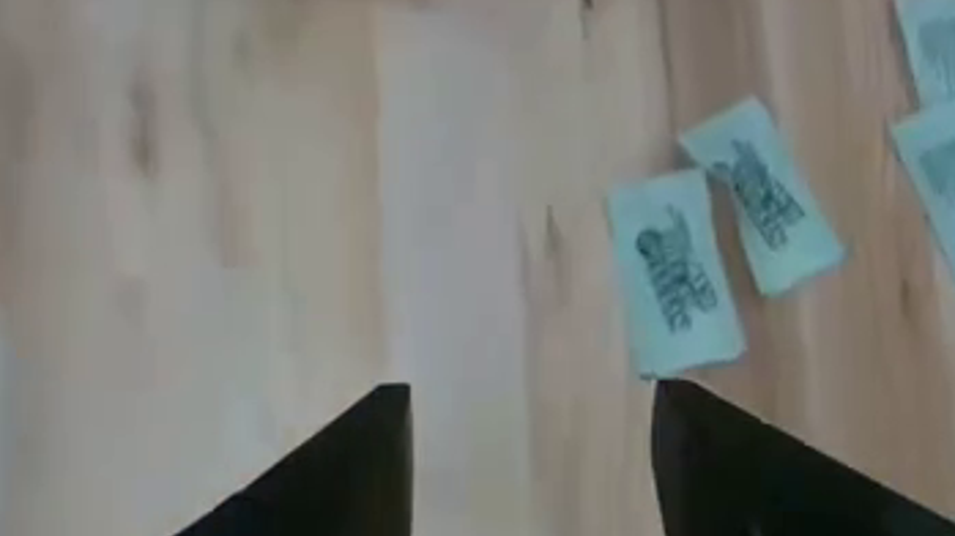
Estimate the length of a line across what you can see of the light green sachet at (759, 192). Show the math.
Physical size ~ 5.9 cm
Opposite edges: (718, 115), (805, 276)
Size in pixels = sqrt((805 - 718)**2 + (276 - 115)**2) = 183 px
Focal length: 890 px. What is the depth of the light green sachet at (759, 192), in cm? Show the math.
Depth = focal length * physical size / size in pixels = 890 * 5.9 / 183 = 28.7 cm
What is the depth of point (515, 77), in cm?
29.8
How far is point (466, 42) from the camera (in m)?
0.301
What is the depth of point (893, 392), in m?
0.274
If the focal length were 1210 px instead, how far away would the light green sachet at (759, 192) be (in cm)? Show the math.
Depth = focal length * physical size / size in pixels = 1210 * 5.9 / 183 = 39.0 cm
